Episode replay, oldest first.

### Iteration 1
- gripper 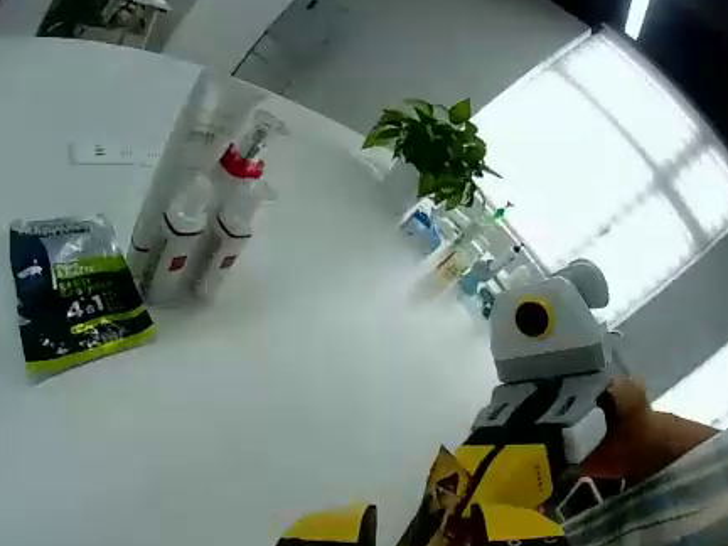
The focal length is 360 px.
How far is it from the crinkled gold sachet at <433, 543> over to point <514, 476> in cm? 4 cm.
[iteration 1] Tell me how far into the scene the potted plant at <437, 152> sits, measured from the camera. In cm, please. 93 cm.
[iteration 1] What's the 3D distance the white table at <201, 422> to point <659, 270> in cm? 254 cm.

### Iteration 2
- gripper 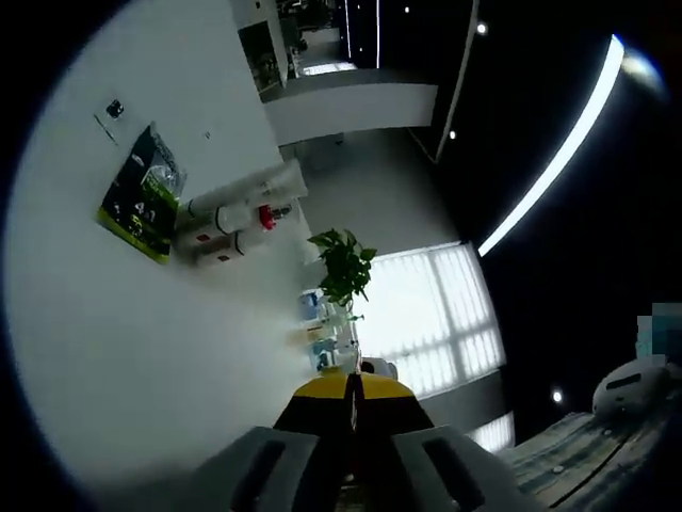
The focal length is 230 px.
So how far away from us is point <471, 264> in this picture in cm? 260 cm.
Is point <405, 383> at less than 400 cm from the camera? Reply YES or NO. YES.
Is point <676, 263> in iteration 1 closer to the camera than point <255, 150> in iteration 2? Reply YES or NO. NO.
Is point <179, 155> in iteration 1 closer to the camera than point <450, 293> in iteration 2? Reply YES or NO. YES.
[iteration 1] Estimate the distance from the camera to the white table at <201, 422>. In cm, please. 23 cm.
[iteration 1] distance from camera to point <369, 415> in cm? 35 cm.
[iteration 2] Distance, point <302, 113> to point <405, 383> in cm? 322 cm.
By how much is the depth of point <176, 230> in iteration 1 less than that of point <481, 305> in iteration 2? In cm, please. 219 cm.
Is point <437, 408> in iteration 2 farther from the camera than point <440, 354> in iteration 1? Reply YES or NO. YES.
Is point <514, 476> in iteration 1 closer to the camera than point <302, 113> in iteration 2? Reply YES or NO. YES.
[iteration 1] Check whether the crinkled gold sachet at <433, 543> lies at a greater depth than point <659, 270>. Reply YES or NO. NO.
